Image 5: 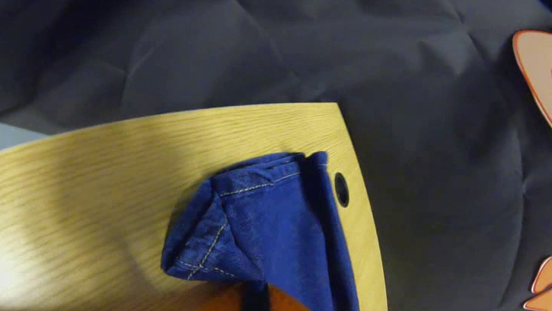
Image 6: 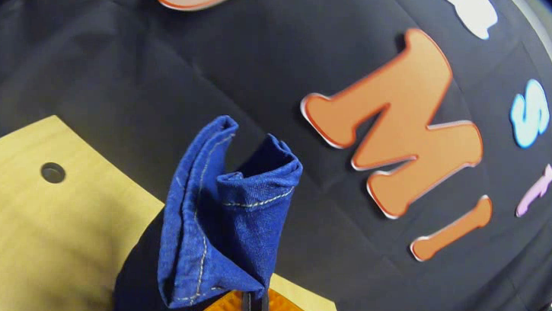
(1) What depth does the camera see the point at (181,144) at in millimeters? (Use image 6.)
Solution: 471 mm.
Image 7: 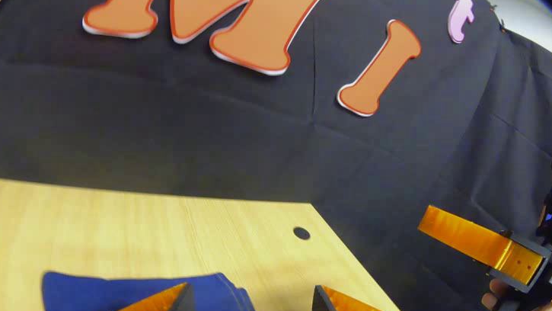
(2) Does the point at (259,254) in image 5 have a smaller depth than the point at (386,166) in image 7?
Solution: Yes.
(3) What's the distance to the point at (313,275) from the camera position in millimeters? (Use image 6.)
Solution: 722 mm.
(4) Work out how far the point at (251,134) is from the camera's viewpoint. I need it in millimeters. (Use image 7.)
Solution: 521 mm.
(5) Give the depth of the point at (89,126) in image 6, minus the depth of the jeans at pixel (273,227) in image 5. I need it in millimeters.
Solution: 282 mm.
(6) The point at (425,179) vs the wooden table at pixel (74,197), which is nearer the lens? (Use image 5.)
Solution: The wooden table at pixel (74,197).
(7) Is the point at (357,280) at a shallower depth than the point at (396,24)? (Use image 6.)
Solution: No.
